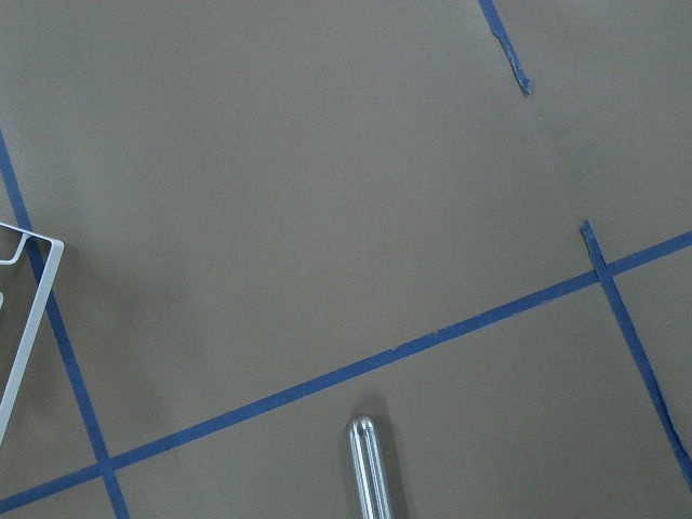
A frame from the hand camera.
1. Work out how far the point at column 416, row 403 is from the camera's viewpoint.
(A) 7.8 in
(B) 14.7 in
(B)
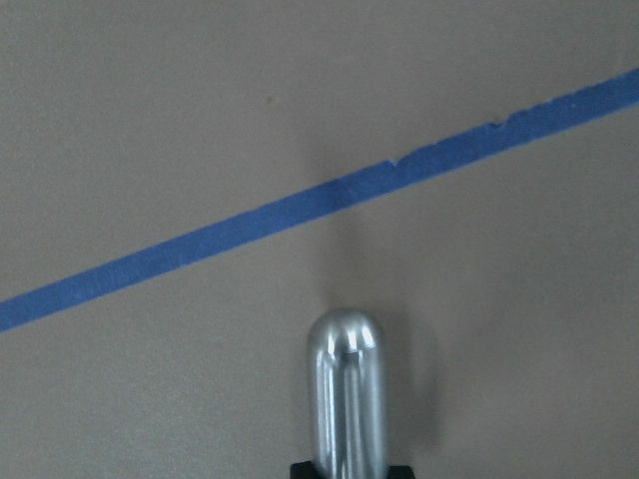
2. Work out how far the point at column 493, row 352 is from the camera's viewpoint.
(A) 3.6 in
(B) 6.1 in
(B)
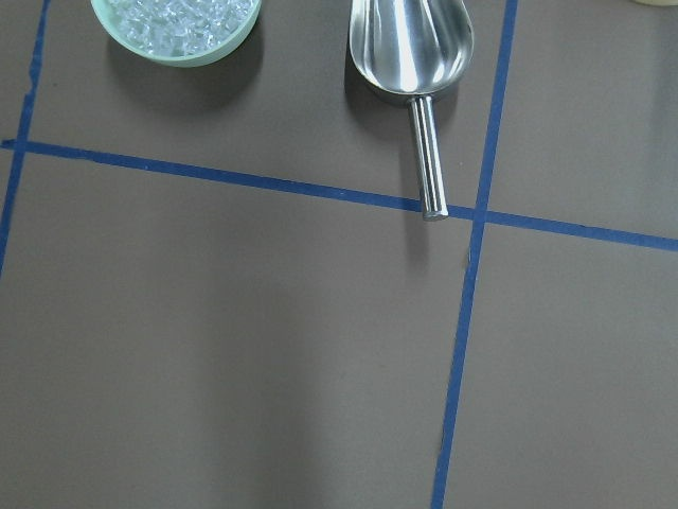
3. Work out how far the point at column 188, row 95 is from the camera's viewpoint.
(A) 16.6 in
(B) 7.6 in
(A)
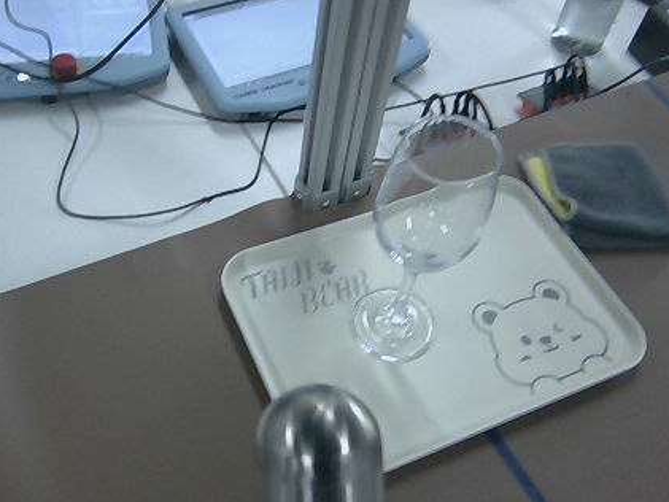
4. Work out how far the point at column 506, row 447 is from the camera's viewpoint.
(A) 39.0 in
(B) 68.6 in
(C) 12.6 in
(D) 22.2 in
(D)
